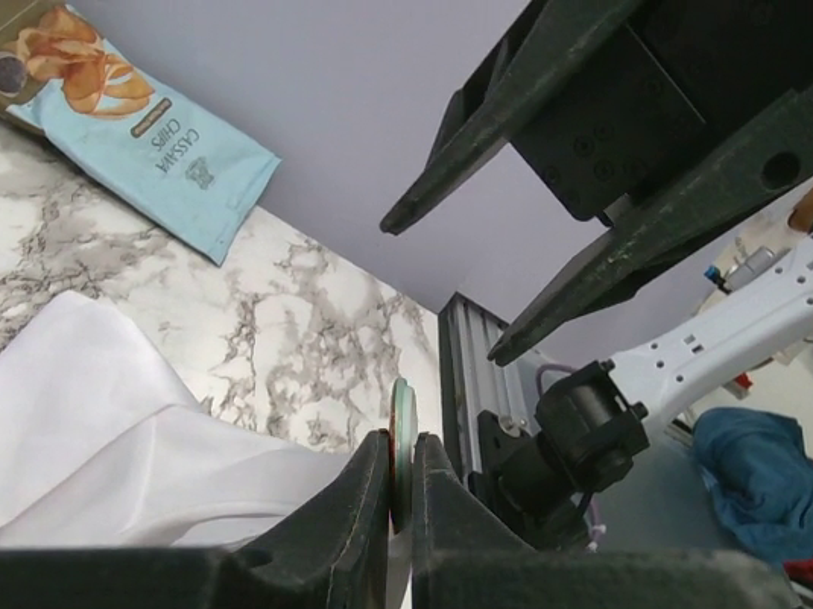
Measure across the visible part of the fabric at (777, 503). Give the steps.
Real size ~ 22.0 cm
Edge pixels: (742, 408), (798, 559)
Apparent size = sqrt((798 - 742)**2 + (559 - 408)**2) = 161 px
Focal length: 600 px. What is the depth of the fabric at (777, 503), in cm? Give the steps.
Distance = focal length * real size / apparent size = 600 * 22.0 / 161 = 82.0 cm
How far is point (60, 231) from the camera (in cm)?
43.1
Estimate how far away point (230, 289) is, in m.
0.510
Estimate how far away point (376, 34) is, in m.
0.590
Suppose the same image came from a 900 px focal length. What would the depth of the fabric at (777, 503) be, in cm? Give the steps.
Distance = focal length * real size / apparent size = 900 * 22.0 / 161 = 123.0 cm
